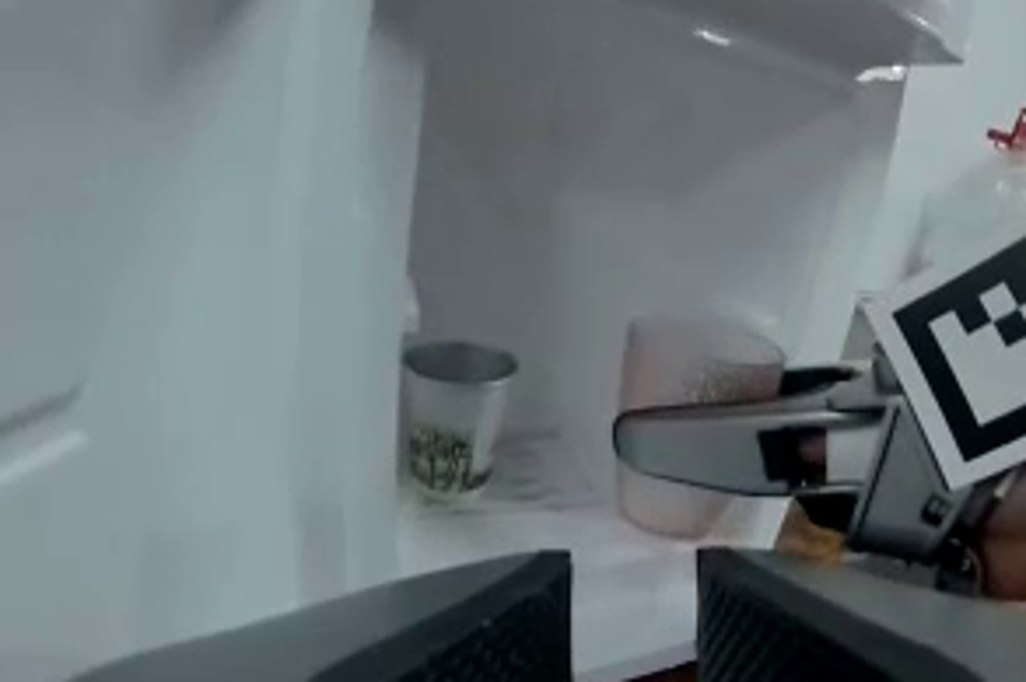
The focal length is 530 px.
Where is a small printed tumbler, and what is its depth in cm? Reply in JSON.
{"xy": [453, 421], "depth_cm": 30.4}
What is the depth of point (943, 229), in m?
0.819
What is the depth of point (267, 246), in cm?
15.1
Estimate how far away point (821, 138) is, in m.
0.295
